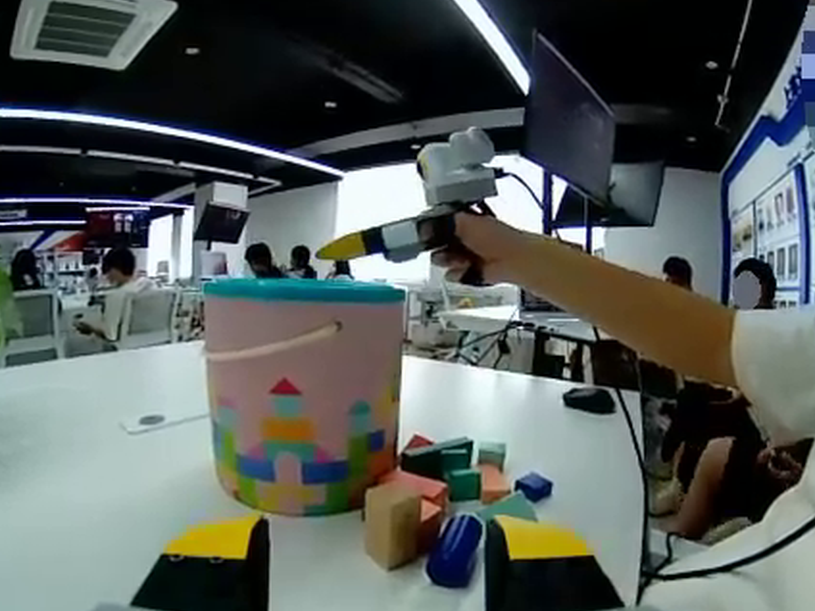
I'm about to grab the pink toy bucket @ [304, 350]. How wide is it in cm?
Approx. 17.0 centimeters
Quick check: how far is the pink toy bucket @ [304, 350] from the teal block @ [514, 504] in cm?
Approx. 23.3 centimeters
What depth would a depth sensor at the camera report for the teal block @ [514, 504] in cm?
Approx. 33.3 centimeters
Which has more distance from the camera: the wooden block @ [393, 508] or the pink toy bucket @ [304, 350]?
The pink toy bucket
